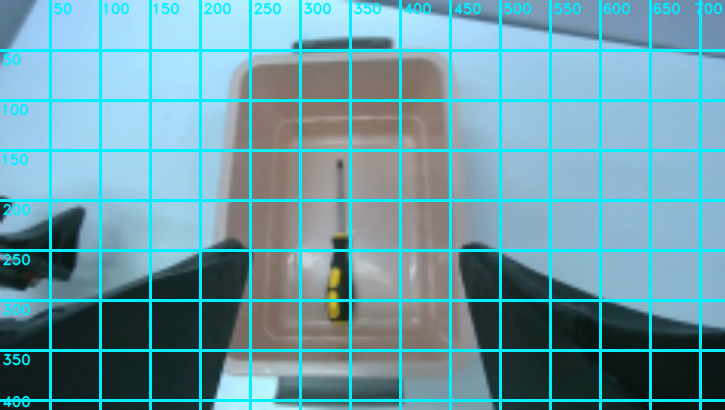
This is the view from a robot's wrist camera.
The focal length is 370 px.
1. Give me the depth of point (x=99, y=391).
Approx. 6.7 cm.
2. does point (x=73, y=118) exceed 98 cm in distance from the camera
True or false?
False.
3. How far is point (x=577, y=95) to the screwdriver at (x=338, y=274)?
Approx. 39.1 cm.
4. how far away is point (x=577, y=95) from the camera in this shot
Approx. 48.5 cm.
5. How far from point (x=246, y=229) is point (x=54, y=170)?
Approx. 33.9 cm.
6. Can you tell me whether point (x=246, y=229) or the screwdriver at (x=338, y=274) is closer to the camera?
Point (x=246, y=229).
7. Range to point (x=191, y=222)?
Approx. 46.6 cm.
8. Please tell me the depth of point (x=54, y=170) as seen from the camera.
Approx. 49.3 cm.
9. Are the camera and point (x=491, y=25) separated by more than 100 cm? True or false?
False.
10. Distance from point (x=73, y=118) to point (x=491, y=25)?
Approx. 60.4 cm.
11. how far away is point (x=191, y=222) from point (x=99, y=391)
Approx. 43.2 cm.
